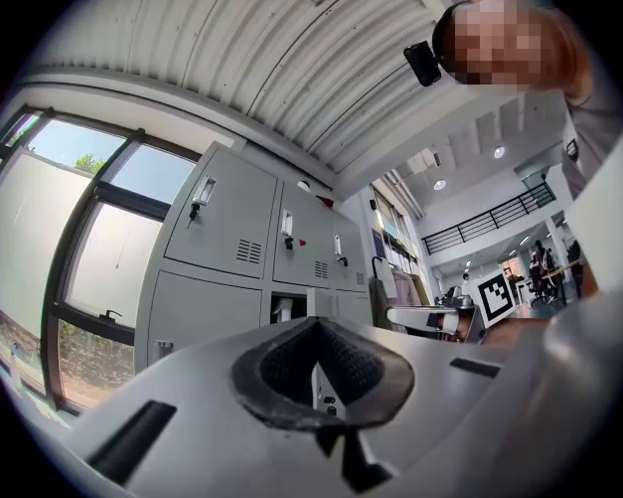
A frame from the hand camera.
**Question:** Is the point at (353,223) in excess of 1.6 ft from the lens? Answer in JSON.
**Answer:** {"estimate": true}

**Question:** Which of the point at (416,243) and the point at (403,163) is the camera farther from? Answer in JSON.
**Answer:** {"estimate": "point at (416,243)"}

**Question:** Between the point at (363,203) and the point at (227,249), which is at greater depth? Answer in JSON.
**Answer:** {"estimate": "point at (363,203)"}

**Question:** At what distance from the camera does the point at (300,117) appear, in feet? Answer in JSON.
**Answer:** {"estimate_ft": 3.9}

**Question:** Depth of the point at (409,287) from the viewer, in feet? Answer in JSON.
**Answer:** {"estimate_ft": 4.7}

